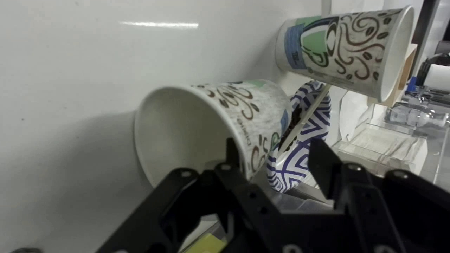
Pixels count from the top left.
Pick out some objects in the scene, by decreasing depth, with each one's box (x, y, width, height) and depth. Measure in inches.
clear plastic container: [332, 121, 95, 55], 24.3 in
blue patterned paper bowl: [266, 81, 65, 112], 14.4 in
wooden stir stick: [278, 84, 54, 72], 13.4 in

